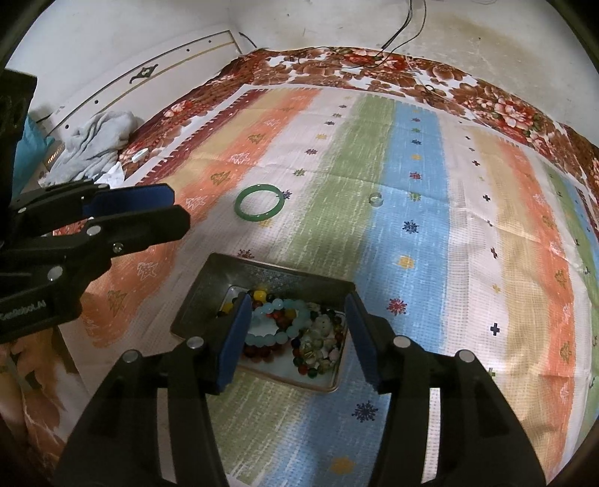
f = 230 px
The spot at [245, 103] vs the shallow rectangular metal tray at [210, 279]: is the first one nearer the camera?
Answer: Nope.
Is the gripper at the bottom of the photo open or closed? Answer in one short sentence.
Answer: The gripper is open.
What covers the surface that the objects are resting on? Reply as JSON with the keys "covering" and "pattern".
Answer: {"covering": "cloth", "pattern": "multicoloured stripes with small snowflake-like and other motifs"}
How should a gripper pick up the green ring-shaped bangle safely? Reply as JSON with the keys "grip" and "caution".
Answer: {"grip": "close gently on the band of the ring", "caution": "use light force and don't drop it, as it may be brittle"}
